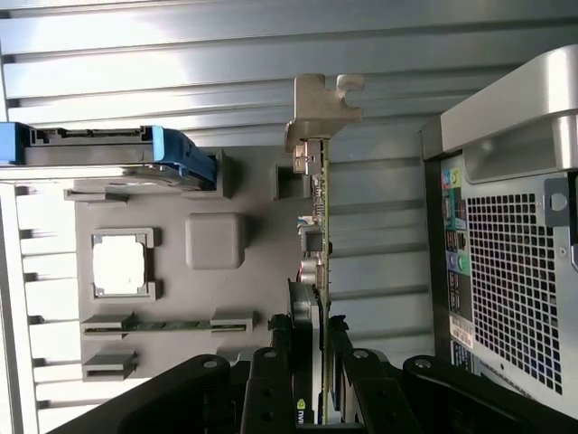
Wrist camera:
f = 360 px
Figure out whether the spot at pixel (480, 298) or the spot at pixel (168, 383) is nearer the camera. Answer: The spot at pixel (168, 383), it seems.
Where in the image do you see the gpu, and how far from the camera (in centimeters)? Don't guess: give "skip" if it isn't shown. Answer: (316, 239), 15.7 cm
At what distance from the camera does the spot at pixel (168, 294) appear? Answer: Roughly 32.0 cm from the viewpoint.
